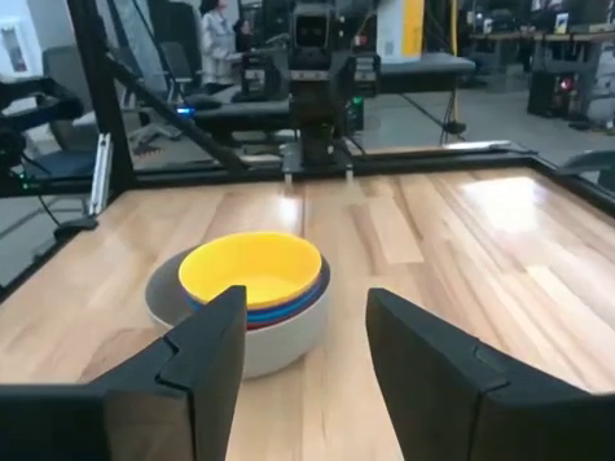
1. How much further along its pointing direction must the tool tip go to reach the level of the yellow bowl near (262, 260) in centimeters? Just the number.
26.0
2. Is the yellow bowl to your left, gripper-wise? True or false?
True.
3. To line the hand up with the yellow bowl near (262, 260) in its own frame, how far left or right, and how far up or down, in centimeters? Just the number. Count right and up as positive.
-2.3, -10.8
